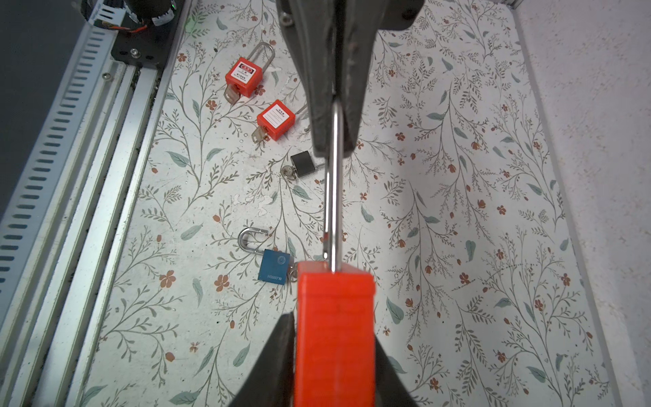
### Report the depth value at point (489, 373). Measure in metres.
I'd say 0.319 metres.

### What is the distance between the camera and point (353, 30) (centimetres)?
Somewhere near 7.1 centimetres.

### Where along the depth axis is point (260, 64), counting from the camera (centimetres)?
Looks like 38.7 centimetres.

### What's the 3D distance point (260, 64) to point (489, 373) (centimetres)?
Estimated: 56.0 centimetres.

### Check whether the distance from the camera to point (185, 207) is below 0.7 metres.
Yes.

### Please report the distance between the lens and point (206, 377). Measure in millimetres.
Its depth is about 260 millimetres.

